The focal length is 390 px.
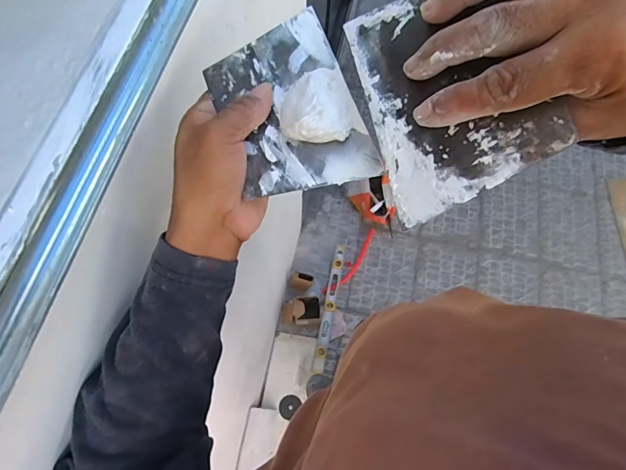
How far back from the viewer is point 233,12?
0.45 meters

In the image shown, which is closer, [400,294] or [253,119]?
[253,119]

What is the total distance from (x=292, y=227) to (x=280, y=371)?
0.73 meters

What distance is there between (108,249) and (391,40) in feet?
0.82

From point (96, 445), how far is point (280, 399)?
1.73 m

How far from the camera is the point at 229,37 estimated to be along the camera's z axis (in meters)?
0.44

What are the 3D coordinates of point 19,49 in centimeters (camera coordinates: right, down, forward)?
(-17.5, -11.0, 22.4)

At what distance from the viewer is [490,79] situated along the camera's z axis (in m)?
0.19

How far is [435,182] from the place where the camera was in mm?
219

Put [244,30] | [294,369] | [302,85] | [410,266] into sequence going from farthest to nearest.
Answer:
[410,266]
[294,369]
[244,30]
[302,85]

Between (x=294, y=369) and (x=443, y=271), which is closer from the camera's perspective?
(x=294, y=369)

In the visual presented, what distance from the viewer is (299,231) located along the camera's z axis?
210.2 cm

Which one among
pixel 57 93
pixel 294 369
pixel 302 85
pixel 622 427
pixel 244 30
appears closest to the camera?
pixel 622 427

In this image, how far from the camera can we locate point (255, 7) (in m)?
0.51

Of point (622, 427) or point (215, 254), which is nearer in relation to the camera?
point (622, 427)

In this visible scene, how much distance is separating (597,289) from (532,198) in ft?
2.06

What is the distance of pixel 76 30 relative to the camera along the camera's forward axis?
23.1cm

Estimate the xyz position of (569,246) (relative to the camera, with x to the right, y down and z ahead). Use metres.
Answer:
(1.503, 0.066, 2.313)

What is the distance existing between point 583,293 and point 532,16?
2560 millimetres

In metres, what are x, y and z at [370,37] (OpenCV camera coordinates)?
(0.037, -0.127, 0.250)

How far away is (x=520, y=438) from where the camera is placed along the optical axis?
7.71 inches

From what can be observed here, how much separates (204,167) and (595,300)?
103.32 inches

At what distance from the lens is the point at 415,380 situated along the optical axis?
0.965 ft
